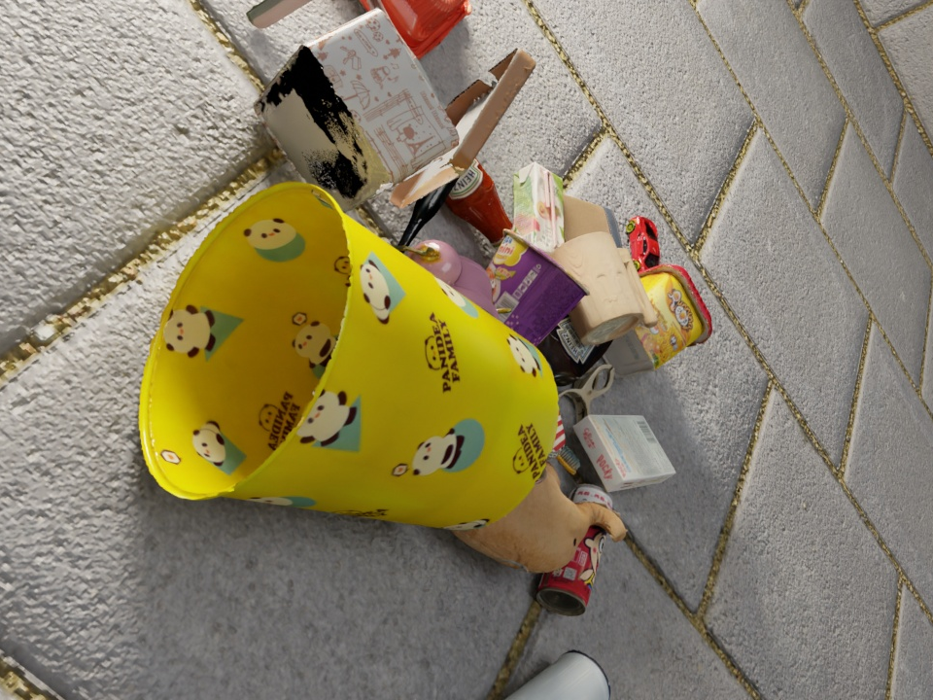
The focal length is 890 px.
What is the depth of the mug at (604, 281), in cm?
102.8
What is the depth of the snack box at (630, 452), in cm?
104.1
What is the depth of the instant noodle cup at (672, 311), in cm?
112.9
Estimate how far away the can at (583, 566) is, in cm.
94.7
